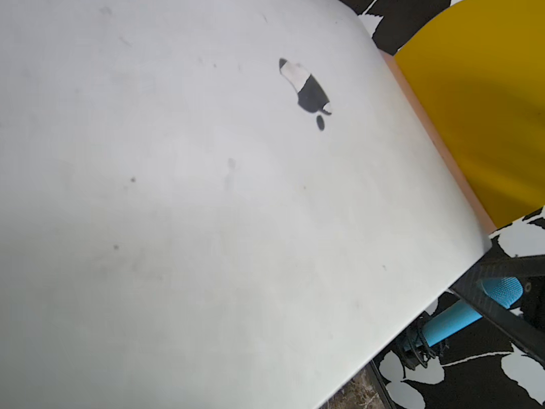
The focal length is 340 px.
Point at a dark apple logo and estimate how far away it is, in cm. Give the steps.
Position in the image: (314, 102)
Opposite edges: (284, 58), (323, 114)
Size in pixels = sqrt((323 - 284)^2 + (114 - 58)^2) = 68 px
Real size ≈ 3.1 cm
Distance from the camera = focal length * real size / size in pixels = 340 * 3.1 / 68 = 15.5 cm
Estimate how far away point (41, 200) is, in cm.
6.6
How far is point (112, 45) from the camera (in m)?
0.094
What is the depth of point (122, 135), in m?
0.083
